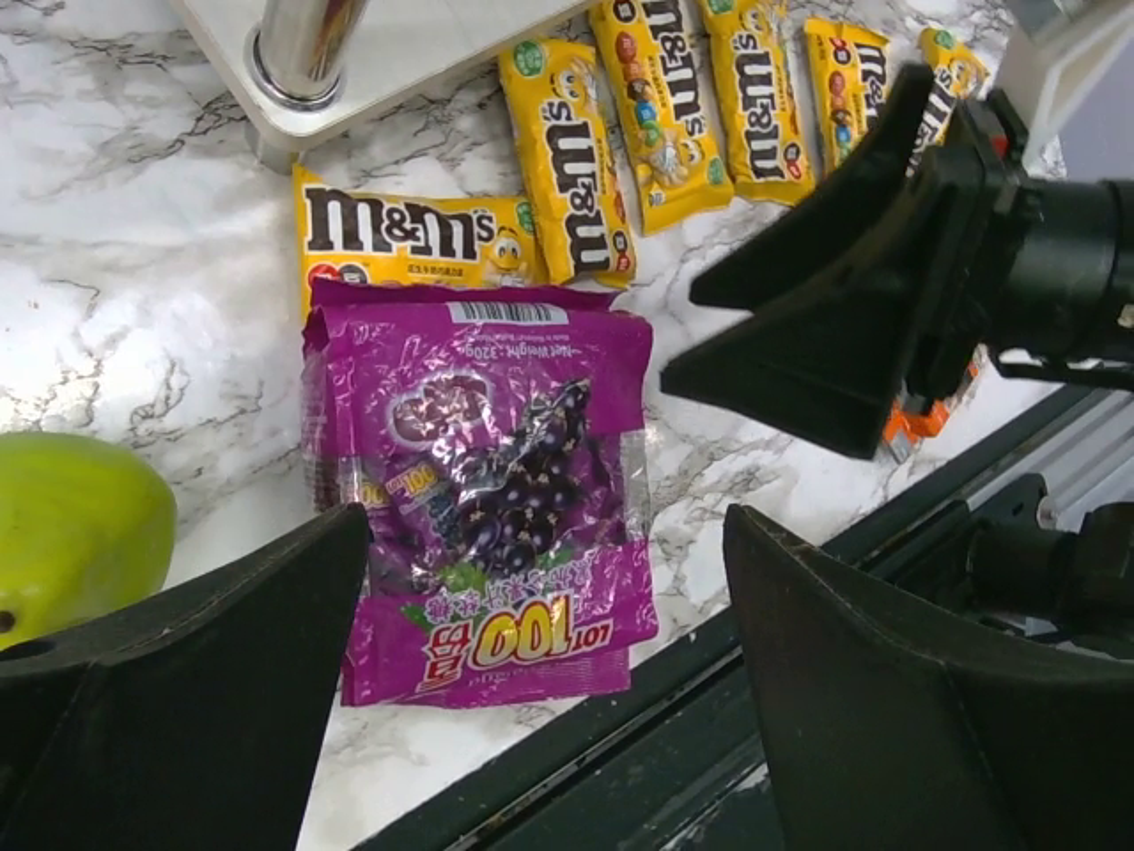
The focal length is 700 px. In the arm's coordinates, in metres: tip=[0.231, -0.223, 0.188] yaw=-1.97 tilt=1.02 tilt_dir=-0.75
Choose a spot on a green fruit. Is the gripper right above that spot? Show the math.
Green fruit: at (89, 518)
Where the gripper would land: (403, 501)
Error right in the image ≈ -0.092 m
Error up in the image ≈ -0.004 m
Image right, in the arm's axes = (cos(yaw), sin(yaw)) = (cos(-1.97), sin(-1.97)) = (-0.389, -0.921)
Image up, in the arm's axes = (-sin(yaw), cos(yaw)) = (0.921, -0.389)
Move = error right × image right + error up × image up = -0.092 × (-0.389, -0.921) + (-0.004) × (0.921, -0.389) = (0.032, 0.086) m
Target = tip + move = (0.231, -0.223) + (0.032, 0.086) = (0.263, -0.137) m
Distance to move = √(0.032² + 0.086²) = 0.092 m
Lined up (within 0.02 m)? 0.092 ≥ 0.02, so no
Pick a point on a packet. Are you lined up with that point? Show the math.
Packet: at (644, 39)
Where the gripper would land: (403, 501)
Error right in the image ≈ 0.128 m
Error up in the image ≈ 0.226 m
Image right, in the arm's axes = (cos(yaw), sin(yaw)) = (cos(-1.97), sin(-1.97)) = (-0.389, -0.921)
Image up, in the arm's axes = (-sin(yaw), cos(yaw)) = (0.921, -0.389)
Move = error right × image right + error up × image up = 0.128 × (-0.389, -0.921) + 0.226 × (0.921, -0.389) = (0.158, -0.206) m
Target = tip + move = (0.231, -0.223) + (0.158, -0.206) = (0.389, -0.429) m
Distance to move = √(0.158² + (-0.206)²) = 0.260 m
Lined up (within 0.02 m)? 0.260 ≥ 0.02, so no
